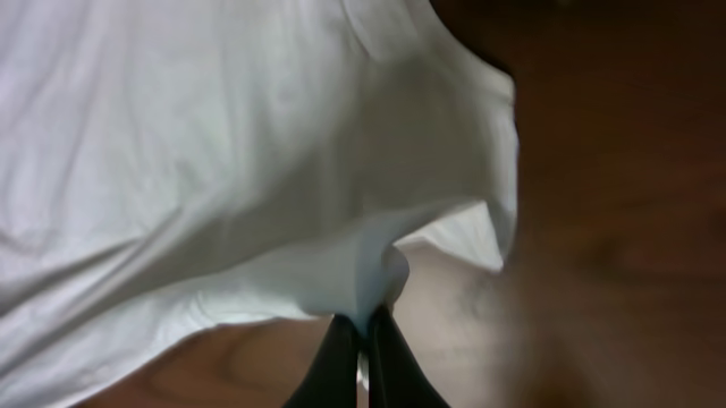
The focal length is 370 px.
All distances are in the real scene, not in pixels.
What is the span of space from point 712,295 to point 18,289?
60.6 cm

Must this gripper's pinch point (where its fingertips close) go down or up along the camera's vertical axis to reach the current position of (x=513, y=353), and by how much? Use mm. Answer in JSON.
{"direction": "down", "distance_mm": 81}

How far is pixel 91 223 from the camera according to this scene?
13.47 inches

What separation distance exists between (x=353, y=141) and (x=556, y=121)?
138mm

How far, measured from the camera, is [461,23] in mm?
240

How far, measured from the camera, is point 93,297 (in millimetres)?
358

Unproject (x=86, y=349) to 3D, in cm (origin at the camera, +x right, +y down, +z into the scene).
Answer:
(-28.0, 15.1, 37.3)

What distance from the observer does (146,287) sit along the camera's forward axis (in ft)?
1.124

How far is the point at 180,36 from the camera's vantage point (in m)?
0.284

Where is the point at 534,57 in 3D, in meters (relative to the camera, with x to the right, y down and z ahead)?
(0.112, -0.093, 0.234)

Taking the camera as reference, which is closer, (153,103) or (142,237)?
(153,103)

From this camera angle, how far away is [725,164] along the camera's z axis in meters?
0.225

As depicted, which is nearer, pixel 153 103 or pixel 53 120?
pixel 153 103

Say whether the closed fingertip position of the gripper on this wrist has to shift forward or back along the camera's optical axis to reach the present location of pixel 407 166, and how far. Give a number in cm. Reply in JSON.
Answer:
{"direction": "forward", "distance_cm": 17.0}

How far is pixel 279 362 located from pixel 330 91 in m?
0.239

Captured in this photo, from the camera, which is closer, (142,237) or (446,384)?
(446,384)

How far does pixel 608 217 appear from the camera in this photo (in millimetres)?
246

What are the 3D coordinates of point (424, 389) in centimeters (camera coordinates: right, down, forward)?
(1.0, 2.9, 5.7)

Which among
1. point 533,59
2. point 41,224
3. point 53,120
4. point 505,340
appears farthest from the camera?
point 41,224

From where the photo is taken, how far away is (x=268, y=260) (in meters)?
0.306

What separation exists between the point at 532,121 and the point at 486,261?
0.337 feet

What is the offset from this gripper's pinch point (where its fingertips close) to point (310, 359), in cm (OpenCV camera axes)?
(-4.3, 10.4, 22.9)

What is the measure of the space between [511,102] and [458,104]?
3.4 cm

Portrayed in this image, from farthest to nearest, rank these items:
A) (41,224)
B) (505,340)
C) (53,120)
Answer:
(41,224)
(53,120)
(505,340)

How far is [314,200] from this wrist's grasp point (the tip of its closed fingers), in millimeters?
200

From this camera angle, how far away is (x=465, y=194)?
0.261 m
